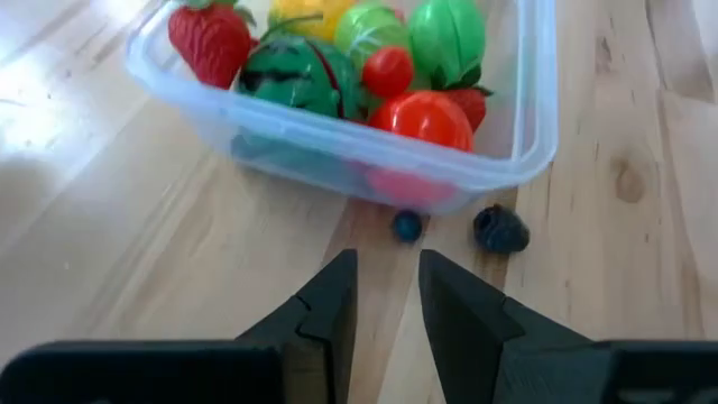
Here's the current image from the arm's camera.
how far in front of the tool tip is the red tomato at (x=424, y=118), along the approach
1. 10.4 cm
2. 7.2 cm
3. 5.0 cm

2

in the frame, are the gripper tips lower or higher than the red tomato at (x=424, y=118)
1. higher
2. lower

2

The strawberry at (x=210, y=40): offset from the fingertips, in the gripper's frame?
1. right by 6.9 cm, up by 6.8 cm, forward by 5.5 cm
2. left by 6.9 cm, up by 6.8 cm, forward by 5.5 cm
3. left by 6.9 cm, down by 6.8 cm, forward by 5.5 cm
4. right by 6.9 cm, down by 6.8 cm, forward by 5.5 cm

2

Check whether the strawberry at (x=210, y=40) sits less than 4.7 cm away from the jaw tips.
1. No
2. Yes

1

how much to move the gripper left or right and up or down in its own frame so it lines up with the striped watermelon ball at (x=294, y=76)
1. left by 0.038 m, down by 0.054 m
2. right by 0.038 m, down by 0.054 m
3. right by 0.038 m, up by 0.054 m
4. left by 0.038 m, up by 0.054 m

4

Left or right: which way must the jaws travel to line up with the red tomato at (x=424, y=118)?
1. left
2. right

2

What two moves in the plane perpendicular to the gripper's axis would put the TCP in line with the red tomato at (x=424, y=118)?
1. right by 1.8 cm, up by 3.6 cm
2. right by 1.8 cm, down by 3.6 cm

1

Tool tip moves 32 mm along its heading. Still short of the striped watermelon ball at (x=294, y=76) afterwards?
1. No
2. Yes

2

